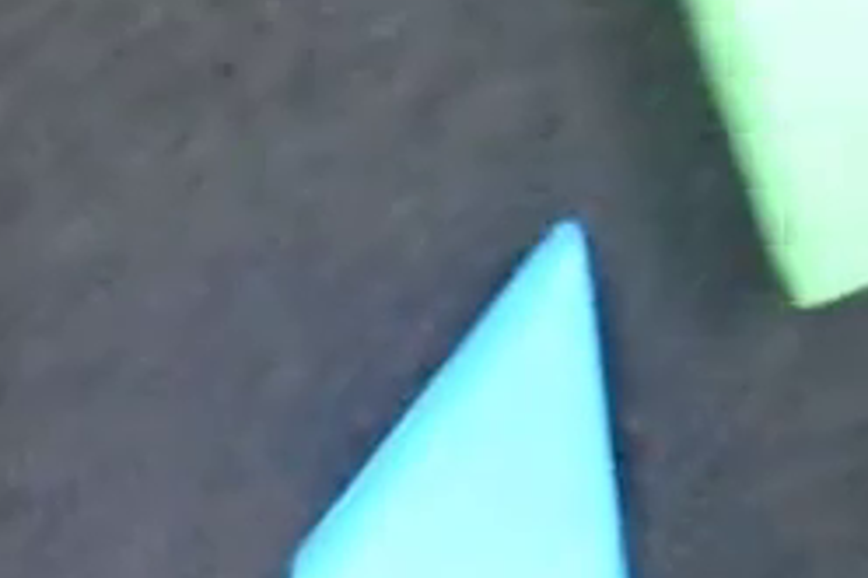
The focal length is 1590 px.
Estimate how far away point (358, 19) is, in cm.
10.6
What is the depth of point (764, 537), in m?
0.125
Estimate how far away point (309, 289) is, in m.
0.115
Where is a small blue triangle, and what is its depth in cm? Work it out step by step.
Position in the image: (470, 565)
Edges: (297, 556), (617, 518)
Apparent size = sqrt((617 - 297)**2 + (556 - 518)**2) = 322 px
True size ~ 2.5 cm
Distance = focal length * true size / apparent size = 1590 * 2.5 / 322 = 12.3 cm
